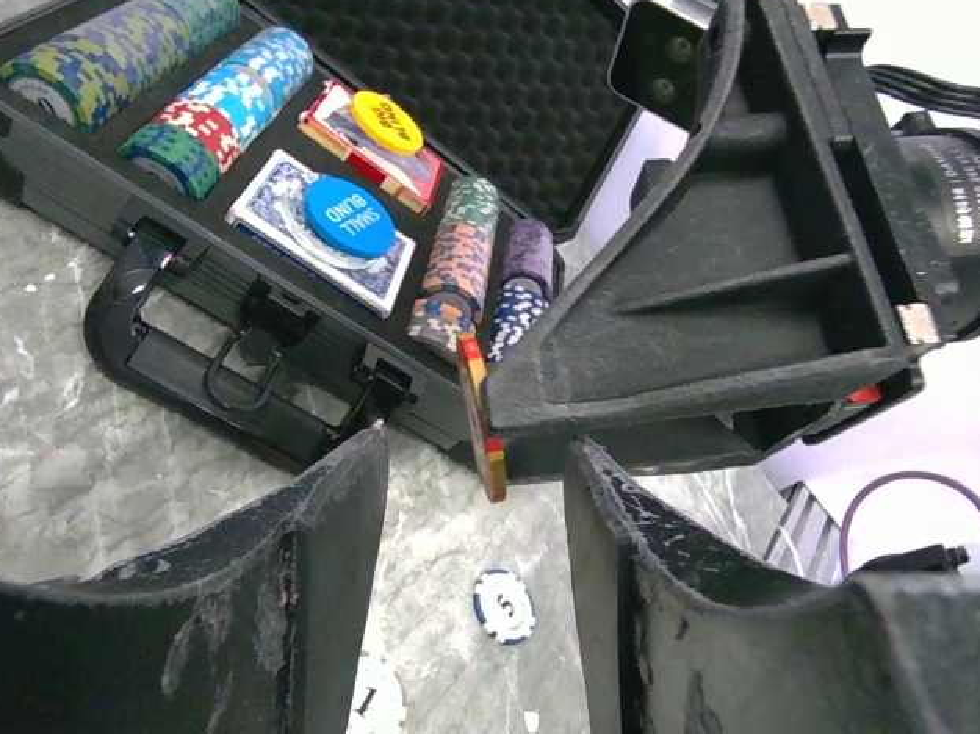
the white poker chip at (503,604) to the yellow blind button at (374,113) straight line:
29.8 centimeters
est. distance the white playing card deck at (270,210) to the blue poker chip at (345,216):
3.6 centimeters
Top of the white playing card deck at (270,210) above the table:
6.1 centimeters
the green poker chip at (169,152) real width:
2.5 centimeters
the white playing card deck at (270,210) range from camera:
32.9 centimeters
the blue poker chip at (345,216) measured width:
4.9 centimeters
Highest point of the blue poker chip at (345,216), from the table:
7.4 centimeters
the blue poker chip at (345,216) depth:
33.9 centimeters
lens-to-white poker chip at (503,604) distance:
35.9 centimeters
